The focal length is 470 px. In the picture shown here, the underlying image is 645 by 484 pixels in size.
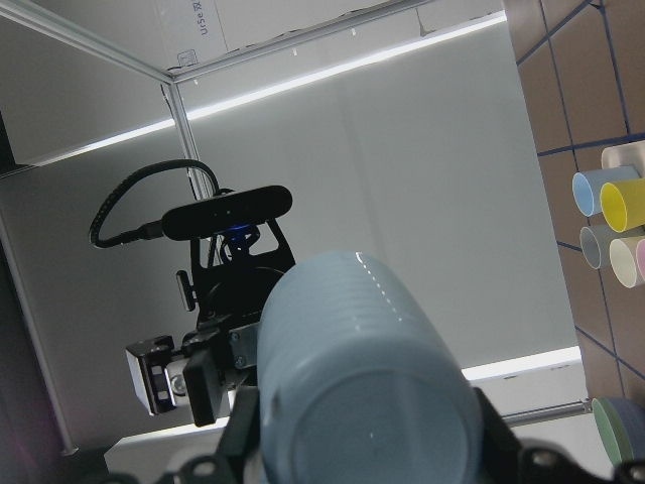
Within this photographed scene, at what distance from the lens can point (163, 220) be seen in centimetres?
29.9

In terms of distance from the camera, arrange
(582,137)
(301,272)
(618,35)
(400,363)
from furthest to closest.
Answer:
(582,137) → (618,35) → (301,272) → (400,363)

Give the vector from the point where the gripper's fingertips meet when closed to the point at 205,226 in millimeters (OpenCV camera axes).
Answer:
(-89, -68, 142)

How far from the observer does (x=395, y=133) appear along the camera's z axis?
233.5 cm

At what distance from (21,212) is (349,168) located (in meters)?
1.86

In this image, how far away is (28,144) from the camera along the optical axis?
2558mm

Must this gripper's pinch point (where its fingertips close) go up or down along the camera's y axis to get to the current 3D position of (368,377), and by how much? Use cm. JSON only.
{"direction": "up", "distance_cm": 2.5}

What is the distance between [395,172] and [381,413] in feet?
7.59

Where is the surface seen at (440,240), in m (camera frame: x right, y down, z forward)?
(0.592, -0.008, 2.390)

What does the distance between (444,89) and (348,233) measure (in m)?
0.85

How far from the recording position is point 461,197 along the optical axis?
234.3 cm

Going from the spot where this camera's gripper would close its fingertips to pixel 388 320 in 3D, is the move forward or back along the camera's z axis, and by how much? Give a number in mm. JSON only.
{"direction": "back", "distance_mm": 34}

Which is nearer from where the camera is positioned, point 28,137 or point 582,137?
point 582,137

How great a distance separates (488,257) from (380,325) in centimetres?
239.0

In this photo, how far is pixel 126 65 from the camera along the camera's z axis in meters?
1.05

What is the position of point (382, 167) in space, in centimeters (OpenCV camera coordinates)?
(29.3, -37.5, 237.2)

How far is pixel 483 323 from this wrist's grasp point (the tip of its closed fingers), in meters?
2.43

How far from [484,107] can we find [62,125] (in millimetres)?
2191

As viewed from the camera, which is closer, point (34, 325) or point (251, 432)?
point (251, 432)

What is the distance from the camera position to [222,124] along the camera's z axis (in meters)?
2.44

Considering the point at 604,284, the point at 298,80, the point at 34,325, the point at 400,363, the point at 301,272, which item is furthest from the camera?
the point at 34,325

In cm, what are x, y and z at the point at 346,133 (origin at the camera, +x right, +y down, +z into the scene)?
(10.9, -54.7, 236.6)

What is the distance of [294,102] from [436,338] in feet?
7.75

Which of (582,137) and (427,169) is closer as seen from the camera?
(582,137)

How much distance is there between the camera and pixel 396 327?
123 millimetres

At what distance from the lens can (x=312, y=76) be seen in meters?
2.33

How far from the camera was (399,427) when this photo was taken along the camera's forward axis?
0.376 ft
